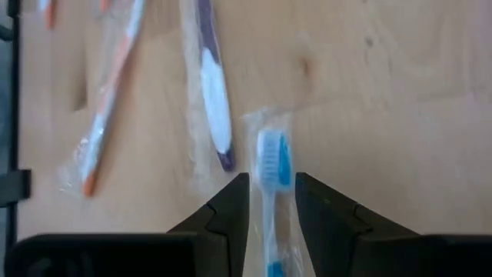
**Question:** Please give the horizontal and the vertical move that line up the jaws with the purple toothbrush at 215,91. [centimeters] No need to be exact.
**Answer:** 3 left / 3 up

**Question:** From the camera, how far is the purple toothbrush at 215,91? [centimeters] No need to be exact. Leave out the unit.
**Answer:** 14

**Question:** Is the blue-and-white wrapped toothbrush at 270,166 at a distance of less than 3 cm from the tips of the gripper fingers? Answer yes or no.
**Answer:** yes

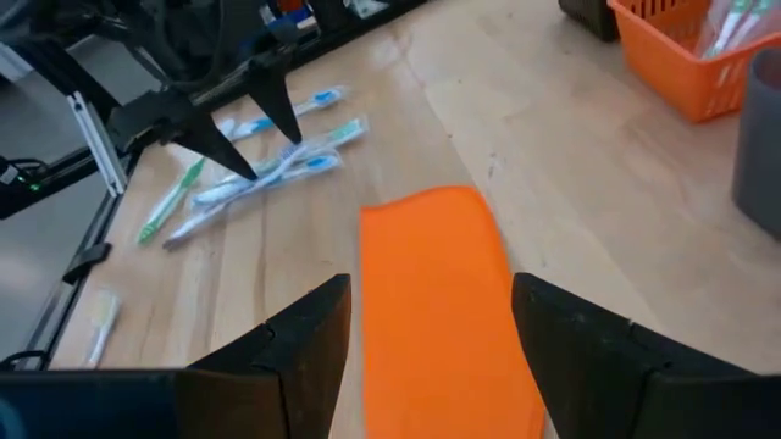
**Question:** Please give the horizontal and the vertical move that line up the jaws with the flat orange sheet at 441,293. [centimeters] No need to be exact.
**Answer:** 2 right / 8 down

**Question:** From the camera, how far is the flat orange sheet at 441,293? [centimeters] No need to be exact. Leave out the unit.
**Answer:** 25

